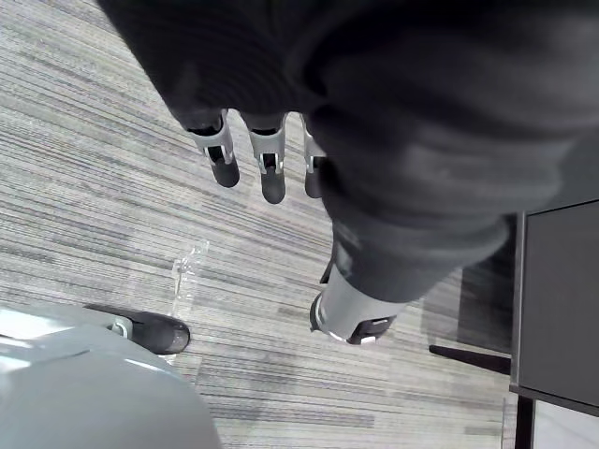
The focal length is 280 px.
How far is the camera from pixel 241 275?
614 mm

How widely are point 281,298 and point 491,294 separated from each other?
77.8 centimetres

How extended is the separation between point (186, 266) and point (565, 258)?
0.74 meters

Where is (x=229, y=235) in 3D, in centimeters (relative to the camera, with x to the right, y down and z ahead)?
(-16.8, 0.3, 61.0)

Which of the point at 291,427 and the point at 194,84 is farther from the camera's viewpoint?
the point at 291,427

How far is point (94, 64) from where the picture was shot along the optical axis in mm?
542

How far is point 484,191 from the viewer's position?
0.07 meters

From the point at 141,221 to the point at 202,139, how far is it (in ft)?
1.63

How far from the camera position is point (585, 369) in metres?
0.48

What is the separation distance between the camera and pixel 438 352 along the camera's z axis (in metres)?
0.82

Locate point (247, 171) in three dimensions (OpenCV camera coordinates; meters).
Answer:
(-0.136, -0.140, 0.637)

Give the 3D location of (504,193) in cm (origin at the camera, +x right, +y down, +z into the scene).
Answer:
(4.4, -0.9, 6.3)

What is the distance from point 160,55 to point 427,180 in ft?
0.23

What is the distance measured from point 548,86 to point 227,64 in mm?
65

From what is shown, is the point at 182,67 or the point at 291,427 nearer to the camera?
the point at 182,67

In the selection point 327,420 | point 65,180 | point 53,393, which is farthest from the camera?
point 327,420

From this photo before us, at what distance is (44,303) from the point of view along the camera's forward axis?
0.48m

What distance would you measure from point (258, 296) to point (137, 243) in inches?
10.36

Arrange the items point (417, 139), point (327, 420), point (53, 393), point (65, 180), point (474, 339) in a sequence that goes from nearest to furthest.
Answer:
point (417, 139), point (53, 393), point (65, 180), point (327, 420), point (474, 339)

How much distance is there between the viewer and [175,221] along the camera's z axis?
22.46 inches

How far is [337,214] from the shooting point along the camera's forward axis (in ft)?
0.29

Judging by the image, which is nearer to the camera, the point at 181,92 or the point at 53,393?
the point at 181,92

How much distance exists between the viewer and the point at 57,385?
137mm
